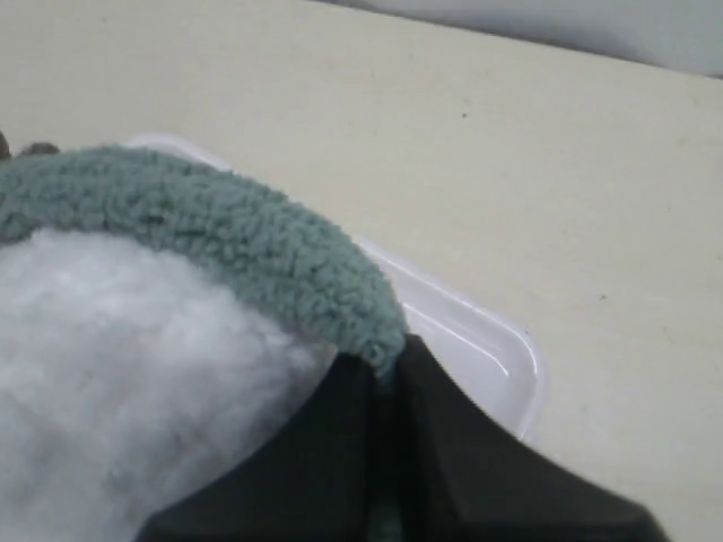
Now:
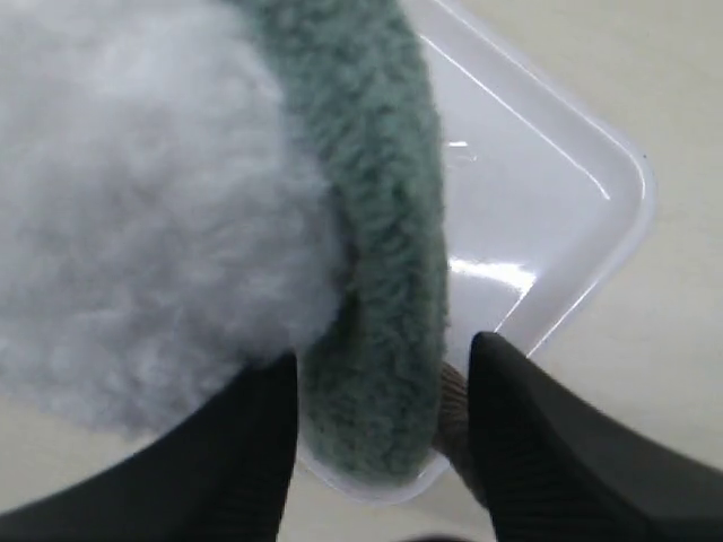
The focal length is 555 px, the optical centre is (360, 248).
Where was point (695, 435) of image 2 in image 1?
out of view
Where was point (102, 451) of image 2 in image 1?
out of view
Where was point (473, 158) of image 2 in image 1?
hidden
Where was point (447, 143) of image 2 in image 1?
hidden
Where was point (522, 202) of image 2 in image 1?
hidden
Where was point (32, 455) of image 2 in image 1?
out of view
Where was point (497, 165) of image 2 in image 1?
hidden
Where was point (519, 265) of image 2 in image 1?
hidden
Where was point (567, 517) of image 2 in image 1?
on the gripper
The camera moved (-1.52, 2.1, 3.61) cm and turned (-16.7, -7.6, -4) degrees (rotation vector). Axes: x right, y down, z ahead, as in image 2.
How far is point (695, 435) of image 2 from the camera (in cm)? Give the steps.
Match in image 1: out of view, so can't triangulate
Depth ≈ 23.9 cm
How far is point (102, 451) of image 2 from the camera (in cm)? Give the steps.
Match in image 1: out of view, so can't triangulate
Depth ≈ 25.5 cm
